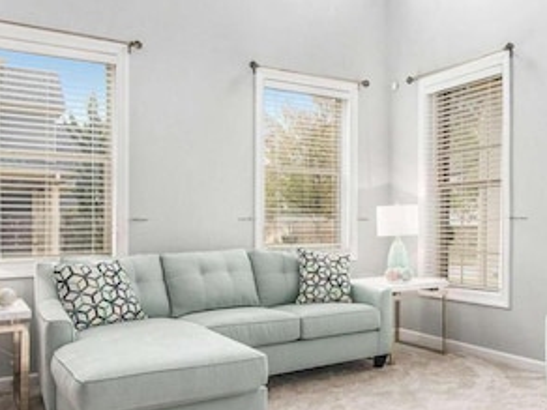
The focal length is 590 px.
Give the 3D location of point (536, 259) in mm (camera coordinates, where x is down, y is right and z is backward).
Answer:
(390, 1902, -4060)

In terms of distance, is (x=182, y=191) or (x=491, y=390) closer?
(x=491, y=390)

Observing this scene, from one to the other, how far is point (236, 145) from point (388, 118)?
1.59 meters

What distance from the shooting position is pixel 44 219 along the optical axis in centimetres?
425

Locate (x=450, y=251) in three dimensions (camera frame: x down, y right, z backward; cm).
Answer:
(41, 154, -497)

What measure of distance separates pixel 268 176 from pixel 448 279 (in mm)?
1773

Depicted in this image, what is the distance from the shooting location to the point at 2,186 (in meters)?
4.17

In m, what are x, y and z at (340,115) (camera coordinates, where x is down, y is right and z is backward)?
(-0.81, 0.63, -5.48)

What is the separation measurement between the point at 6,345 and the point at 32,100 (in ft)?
5.37

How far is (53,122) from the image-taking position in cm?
432

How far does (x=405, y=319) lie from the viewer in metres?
5.32

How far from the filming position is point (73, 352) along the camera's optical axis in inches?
109

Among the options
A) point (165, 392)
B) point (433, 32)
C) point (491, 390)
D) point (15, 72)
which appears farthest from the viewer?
point (433, 32)

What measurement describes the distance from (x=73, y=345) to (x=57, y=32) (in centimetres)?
233

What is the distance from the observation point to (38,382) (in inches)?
160

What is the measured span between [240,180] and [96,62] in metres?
1.33

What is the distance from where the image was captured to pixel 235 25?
496 cm

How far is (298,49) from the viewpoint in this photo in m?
5.23

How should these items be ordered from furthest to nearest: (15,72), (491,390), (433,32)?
1. (433,32)
2. (15,72)
3. (491,390)

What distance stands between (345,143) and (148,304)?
7.94ft

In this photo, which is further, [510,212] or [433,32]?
[433,32]

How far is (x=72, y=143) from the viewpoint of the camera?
172 inches

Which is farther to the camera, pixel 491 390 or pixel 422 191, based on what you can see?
pixel 422 191
